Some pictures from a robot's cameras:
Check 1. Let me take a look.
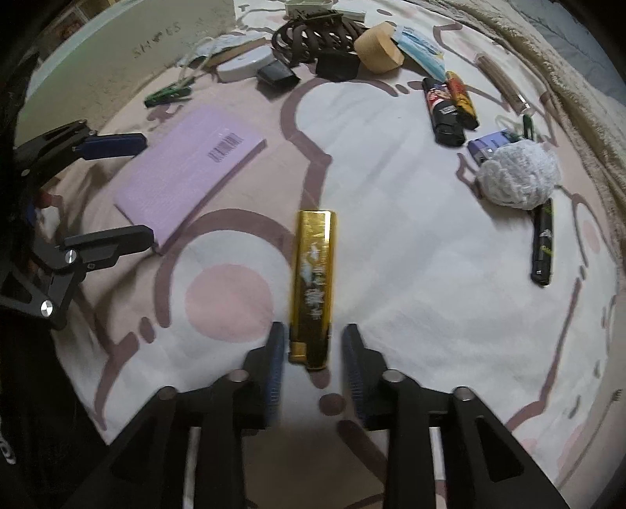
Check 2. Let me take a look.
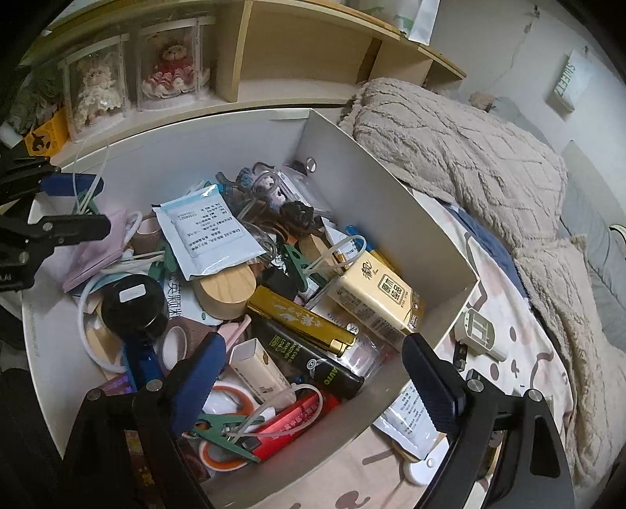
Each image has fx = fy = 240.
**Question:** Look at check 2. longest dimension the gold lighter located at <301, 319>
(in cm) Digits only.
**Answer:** 7.7

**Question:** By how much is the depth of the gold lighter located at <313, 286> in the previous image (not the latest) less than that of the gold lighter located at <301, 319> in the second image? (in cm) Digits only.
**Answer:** 4.8

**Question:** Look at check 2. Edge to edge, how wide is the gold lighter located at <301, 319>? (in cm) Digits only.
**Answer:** 1.8

